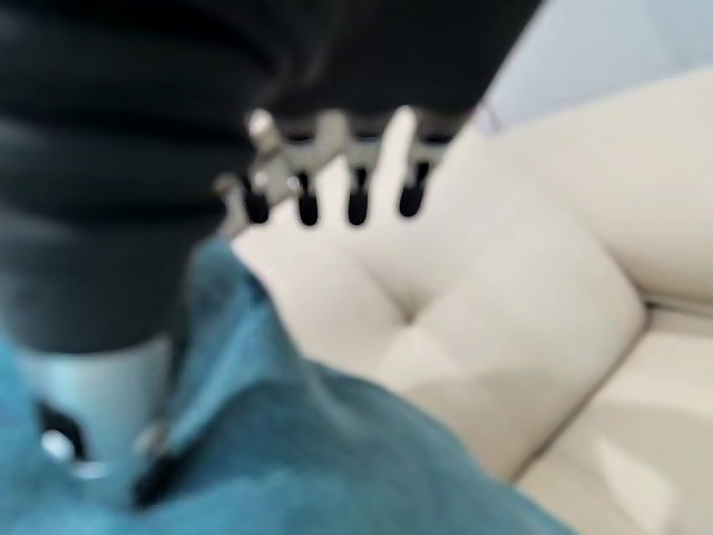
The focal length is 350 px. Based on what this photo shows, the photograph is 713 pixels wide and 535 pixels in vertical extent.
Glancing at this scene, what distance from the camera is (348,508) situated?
75 mm

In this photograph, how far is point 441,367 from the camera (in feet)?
1.50

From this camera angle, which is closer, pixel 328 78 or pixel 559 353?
pixel 328 78

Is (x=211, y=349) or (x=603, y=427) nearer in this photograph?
(x=211, y=349)

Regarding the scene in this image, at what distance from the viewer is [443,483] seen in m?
0.10

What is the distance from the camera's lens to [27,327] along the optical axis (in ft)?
0.18

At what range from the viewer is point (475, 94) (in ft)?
0.27

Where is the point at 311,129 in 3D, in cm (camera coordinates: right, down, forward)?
(-0.9, -4.8, 11.0)

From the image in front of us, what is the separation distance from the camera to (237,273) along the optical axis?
98 millimetres

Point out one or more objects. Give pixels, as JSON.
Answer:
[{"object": "teal cushion", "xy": [335, 457]}, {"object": "tufted backrest", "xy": [501, 313]}]

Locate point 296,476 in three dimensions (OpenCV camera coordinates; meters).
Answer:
(-0.009, 0.041, 0.076)

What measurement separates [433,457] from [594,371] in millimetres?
470

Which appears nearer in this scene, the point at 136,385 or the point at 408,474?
the point at 136,385

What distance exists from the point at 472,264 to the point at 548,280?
101 mm

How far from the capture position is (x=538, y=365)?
45.1cm

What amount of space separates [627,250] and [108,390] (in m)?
0.60

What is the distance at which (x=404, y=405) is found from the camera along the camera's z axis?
0.374 feet

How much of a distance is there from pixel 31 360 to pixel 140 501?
39mm
